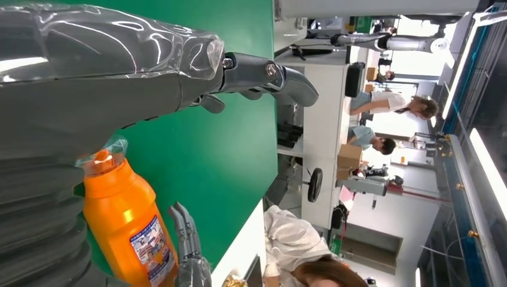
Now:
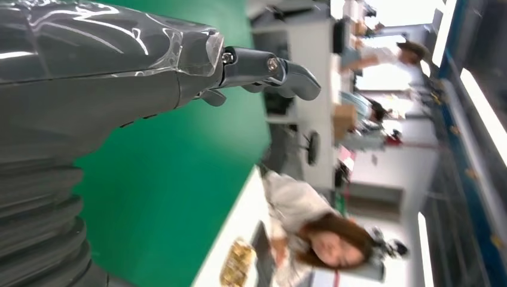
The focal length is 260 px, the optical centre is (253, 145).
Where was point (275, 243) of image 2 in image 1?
[269, 279]
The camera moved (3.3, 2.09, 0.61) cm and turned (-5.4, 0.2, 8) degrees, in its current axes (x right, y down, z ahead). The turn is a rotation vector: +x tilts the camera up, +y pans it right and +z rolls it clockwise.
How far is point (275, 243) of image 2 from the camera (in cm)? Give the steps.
Same point in image 1: (269, 279)
Lens distortion: small
With the camera's turn undone = (269, 279) rotated by (5.4, -0.2, -8) degrees = (283, 246)
Shift in x = 283 - 275 = 8 px, too small to triangulate
Depth ~ 105.7 cm
